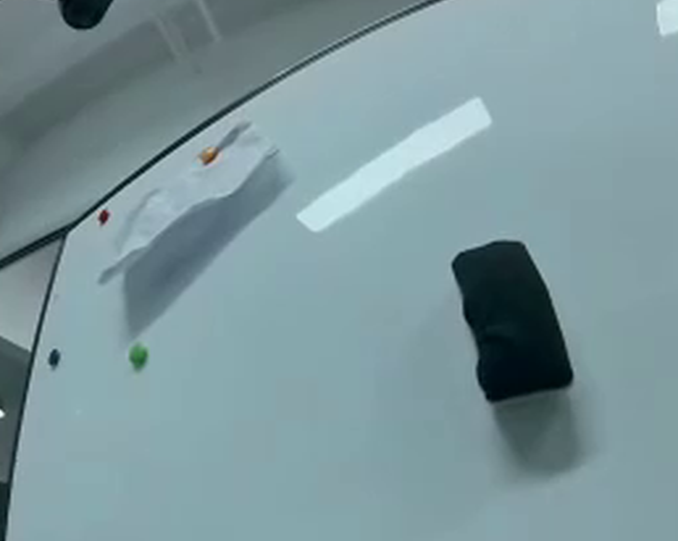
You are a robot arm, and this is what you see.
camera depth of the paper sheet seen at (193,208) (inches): 19.1
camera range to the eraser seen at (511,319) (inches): 9.9
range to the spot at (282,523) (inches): 10.4
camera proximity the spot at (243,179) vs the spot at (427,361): spot at (427,361)
